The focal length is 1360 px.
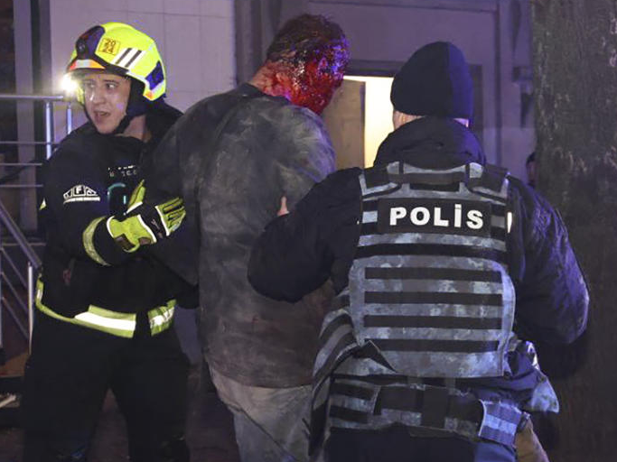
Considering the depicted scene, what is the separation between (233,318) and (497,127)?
35.5 ft

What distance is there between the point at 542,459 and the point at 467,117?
88.3 inches

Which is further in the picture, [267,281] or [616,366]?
[616,366]

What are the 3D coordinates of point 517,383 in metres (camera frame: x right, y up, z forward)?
(0.55, -0.40, 3.57)

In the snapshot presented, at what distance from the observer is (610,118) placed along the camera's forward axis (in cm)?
708

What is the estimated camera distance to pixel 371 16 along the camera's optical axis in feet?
45.8

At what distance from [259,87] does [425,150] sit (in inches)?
37.7

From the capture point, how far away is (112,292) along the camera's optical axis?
15.3ft

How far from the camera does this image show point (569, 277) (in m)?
3.62

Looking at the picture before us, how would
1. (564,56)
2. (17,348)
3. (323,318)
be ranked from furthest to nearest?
(17,348)
(564,56)
(323,318)

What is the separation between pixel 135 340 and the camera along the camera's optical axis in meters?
4.73

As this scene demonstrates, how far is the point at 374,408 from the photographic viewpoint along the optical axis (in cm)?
346

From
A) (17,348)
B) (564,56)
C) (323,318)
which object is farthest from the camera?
(17,348)

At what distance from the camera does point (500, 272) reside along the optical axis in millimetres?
3489

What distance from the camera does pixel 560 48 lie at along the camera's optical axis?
23.3ft

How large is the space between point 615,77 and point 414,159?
3832 millimetres

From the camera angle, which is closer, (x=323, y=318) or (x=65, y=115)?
(x=323, y=318)

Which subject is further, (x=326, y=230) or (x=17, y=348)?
(x=17, y=348)

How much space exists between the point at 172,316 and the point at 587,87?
10.3ft

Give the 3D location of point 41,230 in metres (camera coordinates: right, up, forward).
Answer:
(-0.97, 0.00, 4.95)

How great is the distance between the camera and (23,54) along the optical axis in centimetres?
1398

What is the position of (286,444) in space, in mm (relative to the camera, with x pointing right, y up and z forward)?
(-67, -662, 4200)

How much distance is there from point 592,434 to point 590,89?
1824 millimetres
